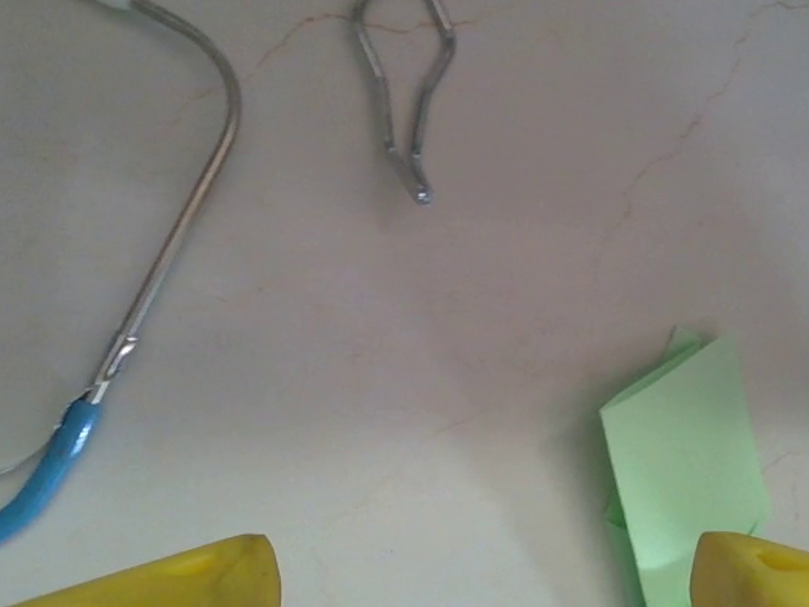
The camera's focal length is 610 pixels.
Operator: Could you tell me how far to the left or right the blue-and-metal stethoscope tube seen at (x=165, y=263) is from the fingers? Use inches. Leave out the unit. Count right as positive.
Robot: -4.3
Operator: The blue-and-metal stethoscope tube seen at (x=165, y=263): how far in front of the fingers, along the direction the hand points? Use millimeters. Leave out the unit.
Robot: 128
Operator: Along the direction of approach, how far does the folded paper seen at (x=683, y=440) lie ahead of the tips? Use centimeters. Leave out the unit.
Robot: 17.5
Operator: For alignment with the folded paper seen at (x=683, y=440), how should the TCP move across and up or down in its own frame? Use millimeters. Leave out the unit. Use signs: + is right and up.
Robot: +98, -100
